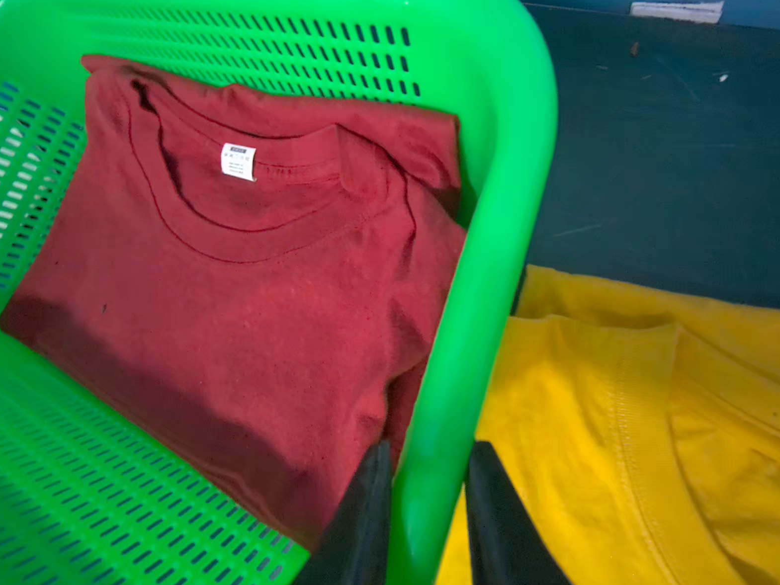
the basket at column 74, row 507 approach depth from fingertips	2.3 cm.
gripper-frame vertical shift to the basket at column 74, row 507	Down by 5.3 cm.
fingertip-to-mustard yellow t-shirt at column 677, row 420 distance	12.2 cm.
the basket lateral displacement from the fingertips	Left by 14.4 cm.
